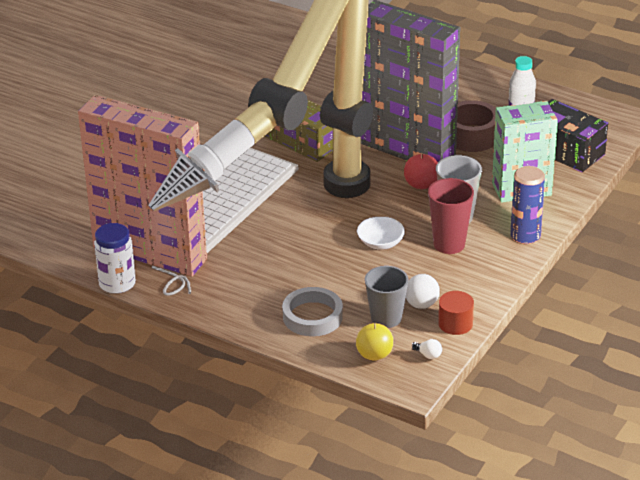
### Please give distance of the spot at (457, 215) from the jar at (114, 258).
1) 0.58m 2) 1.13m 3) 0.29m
1

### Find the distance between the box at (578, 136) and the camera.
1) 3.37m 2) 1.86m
1

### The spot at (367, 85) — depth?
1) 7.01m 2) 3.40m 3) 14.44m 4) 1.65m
2

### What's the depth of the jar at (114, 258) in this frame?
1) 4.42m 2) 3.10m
2

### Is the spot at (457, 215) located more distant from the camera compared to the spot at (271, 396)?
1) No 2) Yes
1

